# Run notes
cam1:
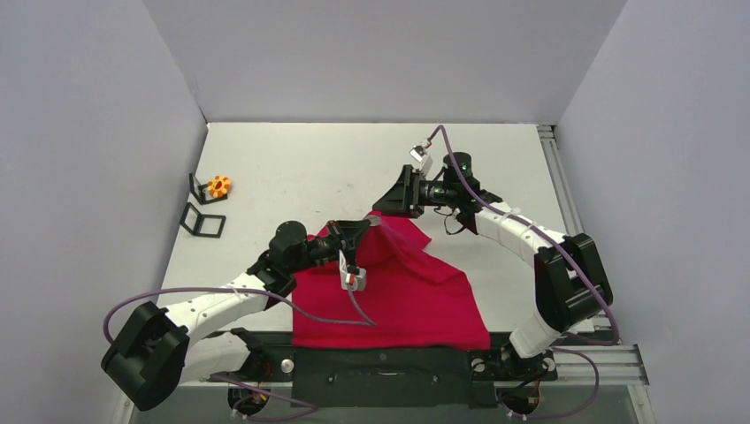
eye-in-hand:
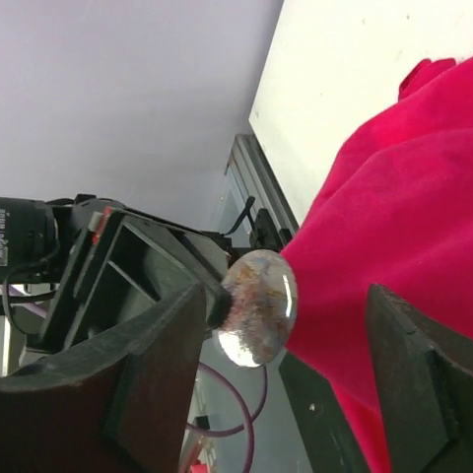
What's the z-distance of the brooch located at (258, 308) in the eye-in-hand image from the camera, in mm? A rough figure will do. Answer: 153 mm
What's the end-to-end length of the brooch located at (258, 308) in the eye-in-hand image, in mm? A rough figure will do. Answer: 43 mm
